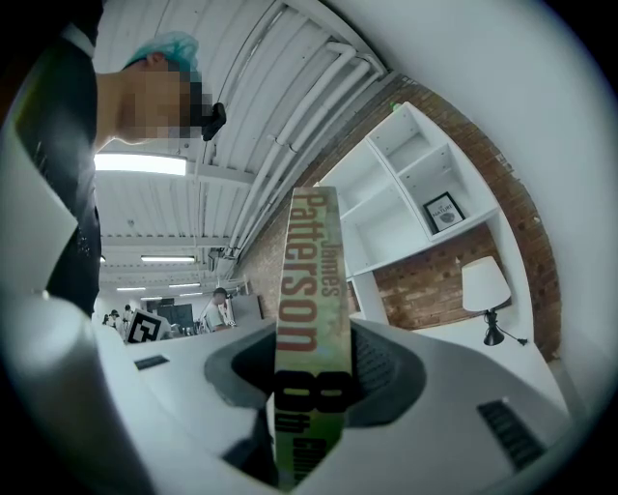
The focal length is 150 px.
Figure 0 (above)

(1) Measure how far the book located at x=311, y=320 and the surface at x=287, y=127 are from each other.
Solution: ~1410 millimetres
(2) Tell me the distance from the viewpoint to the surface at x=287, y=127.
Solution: ~1015 millimetres
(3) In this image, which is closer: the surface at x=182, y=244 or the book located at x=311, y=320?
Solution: the book located at x=311, y=320
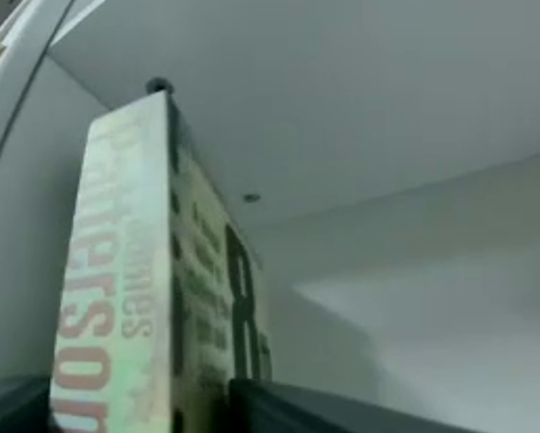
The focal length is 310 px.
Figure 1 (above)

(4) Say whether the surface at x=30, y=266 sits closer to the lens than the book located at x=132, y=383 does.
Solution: no
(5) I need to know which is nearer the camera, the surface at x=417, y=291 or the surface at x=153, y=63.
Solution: the surface at x=153, y=63
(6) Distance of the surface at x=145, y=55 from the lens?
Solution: ~138 millimetres
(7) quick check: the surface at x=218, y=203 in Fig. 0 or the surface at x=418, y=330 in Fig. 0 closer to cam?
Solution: the surface at x=418, y=330 in Fig. 0
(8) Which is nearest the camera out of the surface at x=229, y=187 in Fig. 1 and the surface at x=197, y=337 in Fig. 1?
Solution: the surface at x=197, y=337 in Fig. 1
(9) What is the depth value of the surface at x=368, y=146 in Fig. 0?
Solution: ~667 millimetres
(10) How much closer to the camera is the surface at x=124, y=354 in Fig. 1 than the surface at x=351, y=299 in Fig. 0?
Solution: 1023 millimetres
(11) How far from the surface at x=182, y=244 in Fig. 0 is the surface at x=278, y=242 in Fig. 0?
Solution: ~2247 millimetres
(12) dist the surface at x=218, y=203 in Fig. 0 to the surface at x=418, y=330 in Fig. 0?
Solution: ~2807 millimetres
